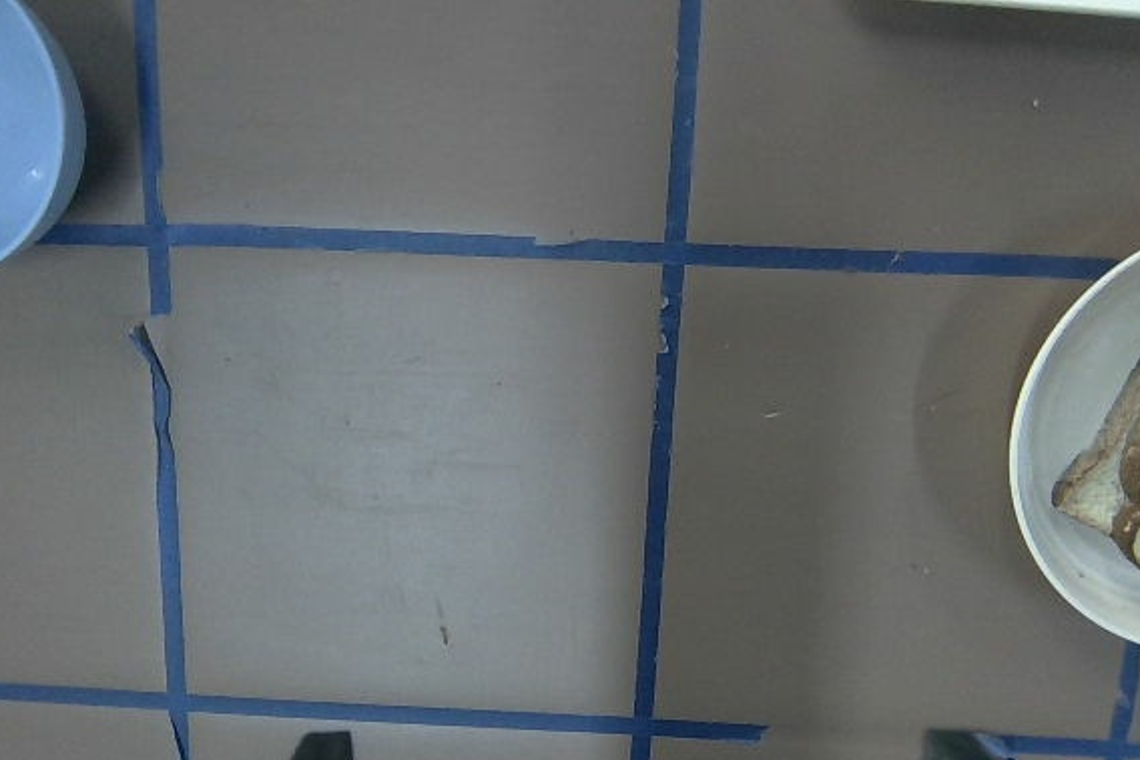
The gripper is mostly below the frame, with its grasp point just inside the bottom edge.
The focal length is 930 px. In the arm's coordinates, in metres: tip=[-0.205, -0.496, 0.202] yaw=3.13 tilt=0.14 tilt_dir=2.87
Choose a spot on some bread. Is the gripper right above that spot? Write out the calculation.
Bread: at (1128, 486)
Where the gripper would land: (512, 469)
Error right in the image ≈ 0.272 m
Error up in the image ≈ -0.015 m
Image right, in the arm's axes = (cos(yaw), sin(yaw)) = (cos(3.13), sin(3.13)) = (-1.000, 0.012)
Image up, in the arm's axes = (-sin(yaw), cos(yaw)) = (-0.012, -1.000)
Move = error right · image right + error up · image up = 0.272 · (-1.000, 0.012) + (-0.015) · (-0.012, -1.000) = (-0.272, 0.018) m
New position = tip + move = (-0.205, -0.496) + (-0.272, 0.018) = (-0.477, -0.478) m
Length of the move = √((-0.272)² + 0.018²) = 0.273 m
Lined up (within 0.02 m)? 0.273 ≥ 0.02, so no
